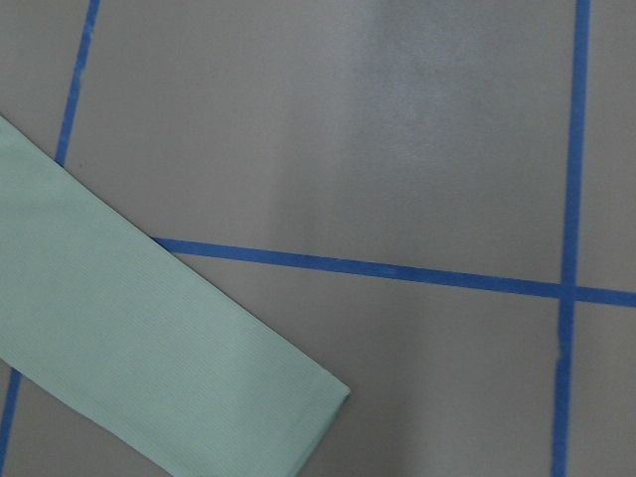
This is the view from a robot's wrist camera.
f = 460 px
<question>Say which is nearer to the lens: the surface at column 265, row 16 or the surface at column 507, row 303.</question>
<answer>surface at column 507, row 303</answer>
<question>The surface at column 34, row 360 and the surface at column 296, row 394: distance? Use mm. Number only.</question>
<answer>213</answer>
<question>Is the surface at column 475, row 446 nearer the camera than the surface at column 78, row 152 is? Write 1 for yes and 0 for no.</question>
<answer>1</answer>
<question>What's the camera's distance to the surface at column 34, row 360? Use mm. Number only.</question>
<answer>363</answer>
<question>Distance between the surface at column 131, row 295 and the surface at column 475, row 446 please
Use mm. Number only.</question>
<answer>272</answer>
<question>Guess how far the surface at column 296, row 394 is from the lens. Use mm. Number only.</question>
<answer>327</answer>
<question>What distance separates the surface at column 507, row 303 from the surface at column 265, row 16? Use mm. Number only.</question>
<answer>291</answer>
